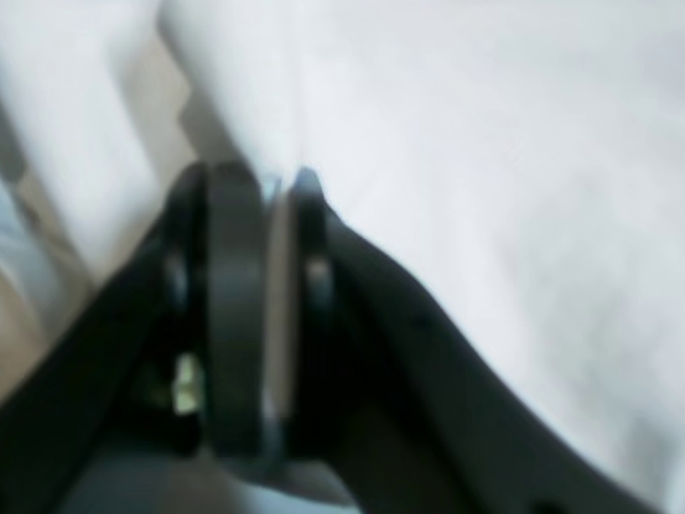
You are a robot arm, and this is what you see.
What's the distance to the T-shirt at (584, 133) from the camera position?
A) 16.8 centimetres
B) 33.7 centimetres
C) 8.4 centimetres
A)

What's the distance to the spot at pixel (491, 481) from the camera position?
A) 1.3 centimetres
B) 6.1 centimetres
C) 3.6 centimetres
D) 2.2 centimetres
B)

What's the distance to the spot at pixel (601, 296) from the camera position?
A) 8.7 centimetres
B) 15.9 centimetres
B)

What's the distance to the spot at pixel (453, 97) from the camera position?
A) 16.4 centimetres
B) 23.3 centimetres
A)

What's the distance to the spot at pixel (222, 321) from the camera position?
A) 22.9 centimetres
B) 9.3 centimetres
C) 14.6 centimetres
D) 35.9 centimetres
B)

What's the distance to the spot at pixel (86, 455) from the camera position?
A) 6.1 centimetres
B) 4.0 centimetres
A)

